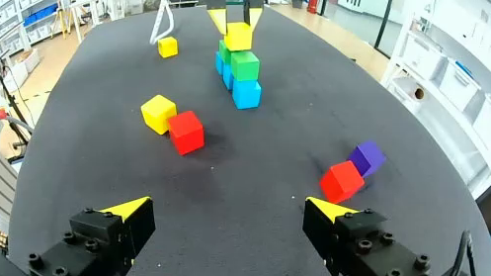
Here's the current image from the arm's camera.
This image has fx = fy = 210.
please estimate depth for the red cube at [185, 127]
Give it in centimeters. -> 20.6 cm
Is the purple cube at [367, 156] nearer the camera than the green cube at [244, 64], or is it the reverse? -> the purple cube
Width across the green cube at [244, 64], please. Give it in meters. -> 0.035 m
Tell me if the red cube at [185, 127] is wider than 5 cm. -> no
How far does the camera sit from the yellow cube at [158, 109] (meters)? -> 0.222 m
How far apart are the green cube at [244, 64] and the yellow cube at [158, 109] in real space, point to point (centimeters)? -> 11.6 cm
